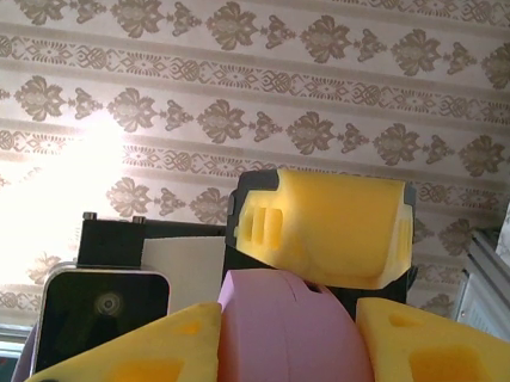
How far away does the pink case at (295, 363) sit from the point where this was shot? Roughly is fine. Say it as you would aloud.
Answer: seven centimetres
